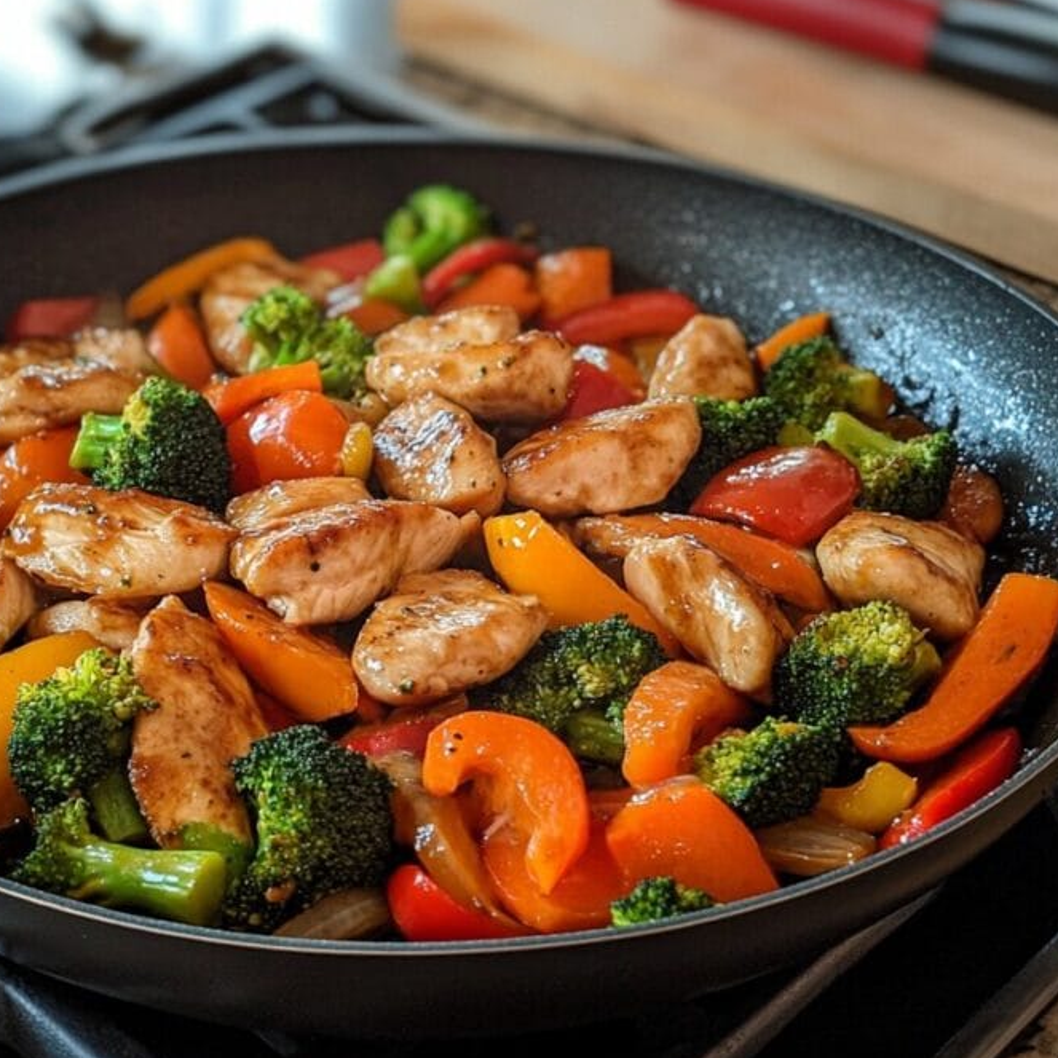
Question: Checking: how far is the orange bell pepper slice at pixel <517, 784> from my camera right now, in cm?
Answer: Looks like 51.7 cm.

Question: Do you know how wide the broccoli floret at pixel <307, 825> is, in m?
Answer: It measures about 0.034 m.

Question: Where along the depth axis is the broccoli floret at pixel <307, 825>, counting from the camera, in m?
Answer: Around 0.501 m.

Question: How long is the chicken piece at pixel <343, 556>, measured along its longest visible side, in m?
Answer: It measures roughly 0.045 m.

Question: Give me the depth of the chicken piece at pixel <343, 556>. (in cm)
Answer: The chicken piece at pixel <343, 556> sits about 54.5 cm away.

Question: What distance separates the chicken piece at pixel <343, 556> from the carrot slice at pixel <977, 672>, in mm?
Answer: It's about 122 mm.

